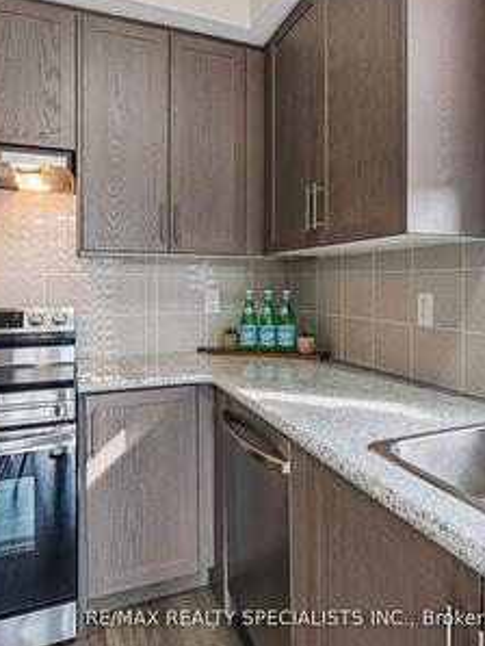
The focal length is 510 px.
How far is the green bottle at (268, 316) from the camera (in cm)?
237.9
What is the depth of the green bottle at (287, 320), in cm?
238.5
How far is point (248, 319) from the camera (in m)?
2.396
